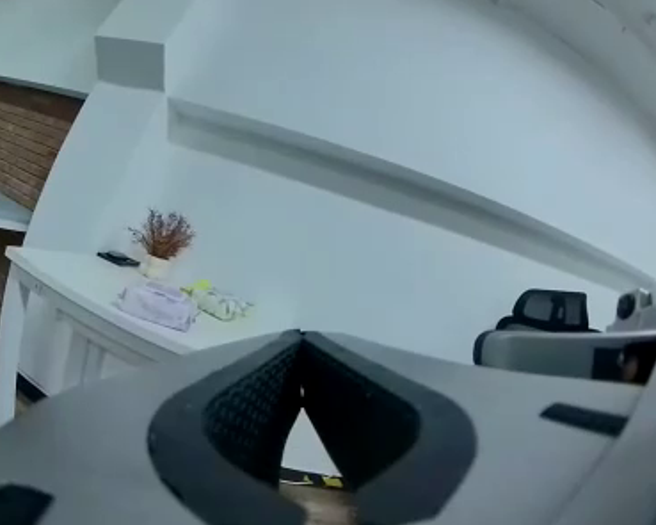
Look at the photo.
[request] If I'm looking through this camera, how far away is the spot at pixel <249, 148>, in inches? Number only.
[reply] 42.7
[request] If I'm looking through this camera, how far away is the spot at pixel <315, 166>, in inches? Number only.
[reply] 44.4
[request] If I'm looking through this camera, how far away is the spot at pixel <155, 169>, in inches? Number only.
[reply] 39.8
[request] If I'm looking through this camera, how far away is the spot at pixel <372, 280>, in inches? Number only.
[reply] 46.4
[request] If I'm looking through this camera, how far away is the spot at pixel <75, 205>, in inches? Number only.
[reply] 31.5
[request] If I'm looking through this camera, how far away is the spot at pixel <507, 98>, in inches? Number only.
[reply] 44.5
